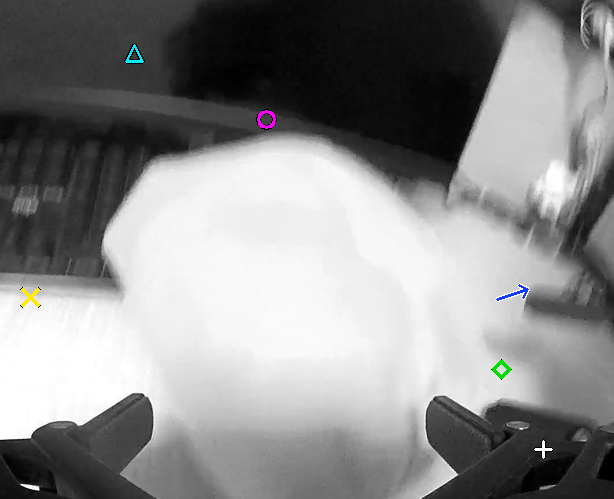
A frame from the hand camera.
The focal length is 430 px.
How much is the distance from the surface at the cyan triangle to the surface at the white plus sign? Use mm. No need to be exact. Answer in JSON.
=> {"answer_mm": 270}
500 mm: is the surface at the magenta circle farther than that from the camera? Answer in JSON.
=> {"answer": false}
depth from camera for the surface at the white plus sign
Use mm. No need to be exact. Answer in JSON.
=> {"answer_mm": 79}
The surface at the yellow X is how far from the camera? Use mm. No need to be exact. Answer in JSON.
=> {"answer_mm": 224}
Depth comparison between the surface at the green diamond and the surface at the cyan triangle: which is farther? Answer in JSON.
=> {"answer": "surface at the green diamond"}
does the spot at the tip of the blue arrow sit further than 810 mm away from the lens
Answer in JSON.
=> {"answer": false}
